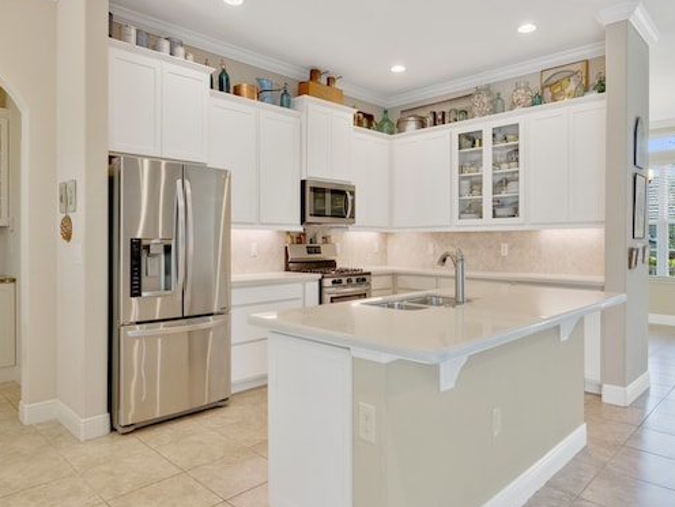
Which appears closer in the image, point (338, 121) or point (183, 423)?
point (183, 423)

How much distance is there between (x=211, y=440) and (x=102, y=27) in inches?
108

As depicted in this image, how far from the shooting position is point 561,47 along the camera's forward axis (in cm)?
439

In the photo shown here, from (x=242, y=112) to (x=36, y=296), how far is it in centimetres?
215

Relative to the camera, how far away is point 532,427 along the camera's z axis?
2.58 m

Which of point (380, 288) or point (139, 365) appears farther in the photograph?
point (380, 288)

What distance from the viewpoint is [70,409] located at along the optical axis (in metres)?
3.35

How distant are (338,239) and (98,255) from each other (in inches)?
114

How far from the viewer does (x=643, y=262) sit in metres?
4.11

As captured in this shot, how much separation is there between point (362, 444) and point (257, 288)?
2.47 meters

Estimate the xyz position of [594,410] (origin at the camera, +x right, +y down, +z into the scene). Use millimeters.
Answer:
(1908, 1163, 3701)

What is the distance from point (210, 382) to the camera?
3.66 meters

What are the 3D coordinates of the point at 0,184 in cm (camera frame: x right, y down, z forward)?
(-313, -65, 460)

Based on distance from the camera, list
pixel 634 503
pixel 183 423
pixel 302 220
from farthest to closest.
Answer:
pixel 302 220, pixel 183 423, pixel 634 503

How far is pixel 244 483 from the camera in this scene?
2.65 meters

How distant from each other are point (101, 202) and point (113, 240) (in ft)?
0.84

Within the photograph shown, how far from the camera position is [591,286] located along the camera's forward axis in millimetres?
4022

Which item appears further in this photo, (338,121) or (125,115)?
(338,121)

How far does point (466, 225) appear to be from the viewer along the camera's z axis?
203 inches

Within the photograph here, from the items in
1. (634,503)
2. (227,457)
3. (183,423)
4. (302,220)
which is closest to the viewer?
(634,503)

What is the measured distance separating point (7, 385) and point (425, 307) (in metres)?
3.91

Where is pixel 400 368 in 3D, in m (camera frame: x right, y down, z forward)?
(0.23, 0.41, 1.79)

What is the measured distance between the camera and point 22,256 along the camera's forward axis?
345 cm
